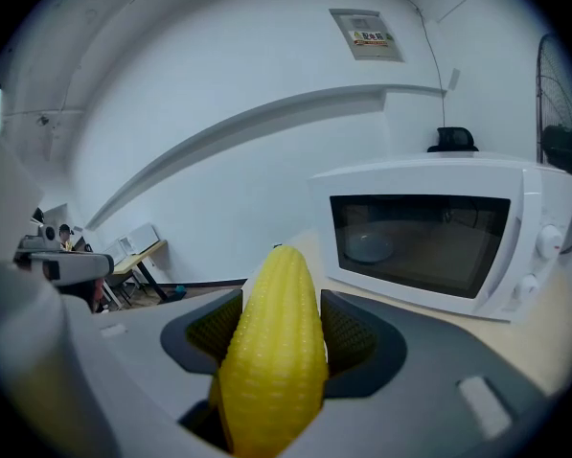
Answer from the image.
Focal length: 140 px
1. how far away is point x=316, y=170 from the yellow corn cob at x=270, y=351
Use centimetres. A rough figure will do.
112 cm.
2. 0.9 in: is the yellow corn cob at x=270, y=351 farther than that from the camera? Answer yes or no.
Yes.
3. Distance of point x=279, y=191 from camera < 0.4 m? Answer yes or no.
No.
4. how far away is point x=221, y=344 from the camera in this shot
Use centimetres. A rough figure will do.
6 cm.
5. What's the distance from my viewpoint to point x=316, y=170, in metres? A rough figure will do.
1.03 m.
